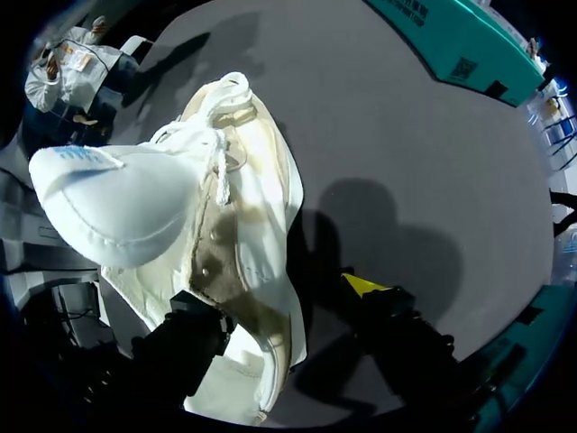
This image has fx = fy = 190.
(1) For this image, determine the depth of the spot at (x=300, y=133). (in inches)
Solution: 7.1
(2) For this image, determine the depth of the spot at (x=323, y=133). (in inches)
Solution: 7.0
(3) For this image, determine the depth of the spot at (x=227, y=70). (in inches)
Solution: 8.4
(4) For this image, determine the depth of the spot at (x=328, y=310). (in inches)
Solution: 6.0
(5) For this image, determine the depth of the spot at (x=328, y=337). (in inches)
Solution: 5.8
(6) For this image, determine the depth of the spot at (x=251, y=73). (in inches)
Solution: 8.1
